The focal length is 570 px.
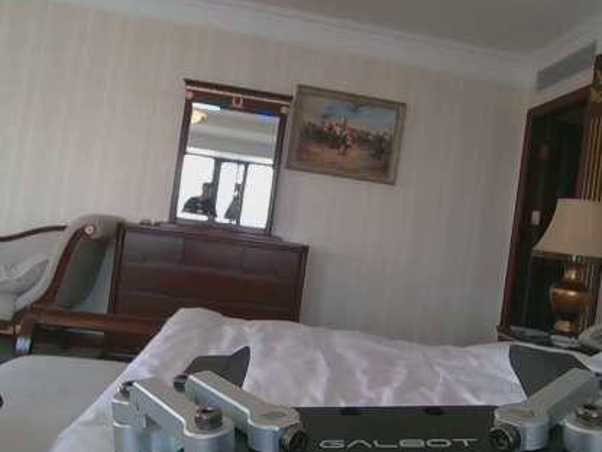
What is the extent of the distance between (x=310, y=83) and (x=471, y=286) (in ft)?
6.163

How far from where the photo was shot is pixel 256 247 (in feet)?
11.616

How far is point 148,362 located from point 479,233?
3311mm

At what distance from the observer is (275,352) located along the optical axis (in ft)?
5.181

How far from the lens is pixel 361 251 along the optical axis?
407.9 cm

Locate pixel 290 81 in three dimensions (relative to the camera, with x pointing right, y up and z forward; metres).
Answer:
(-0.071, 1.014, 4.038)

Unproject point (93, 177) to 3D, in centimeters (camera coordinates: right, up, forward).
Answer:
(-137.1, 32.3, 391.7)

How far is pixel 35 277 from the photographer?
10.616 ft

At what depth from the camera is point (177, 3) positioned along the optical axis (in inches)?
156.44

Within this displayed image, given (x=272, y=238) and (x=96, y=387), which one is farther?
(x=272, y=238)

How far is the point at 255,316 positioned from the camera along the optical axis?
353.9 cm

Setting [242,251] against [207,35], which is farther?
[207,35]

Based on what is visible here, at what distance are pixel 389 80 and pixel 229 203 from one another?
57.14 inches

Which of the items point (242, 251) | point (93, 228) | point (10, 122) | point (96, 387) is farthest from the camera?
point (10, 122)

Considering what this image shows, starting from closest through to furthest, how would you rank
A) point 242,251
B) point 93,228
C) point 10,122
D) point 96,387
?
point 96,387 → point 93,228 → point 242,251 → point 10,122

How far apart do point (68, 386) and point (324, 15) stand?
3134 mm

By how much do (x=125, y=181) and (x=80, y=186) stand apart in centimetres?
28.6

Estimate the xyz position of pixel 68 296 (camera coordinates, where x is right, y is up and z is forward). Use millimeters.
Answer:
(-1314, -399, 3362)

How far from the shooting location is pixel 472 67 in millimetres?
4156

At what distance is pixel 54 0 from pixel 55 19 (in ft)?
0.413

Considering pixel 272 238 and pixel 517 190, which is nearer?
pixel 272 238

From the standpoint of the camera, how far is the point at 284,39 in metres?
4.034

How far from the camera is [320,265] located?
4055mm
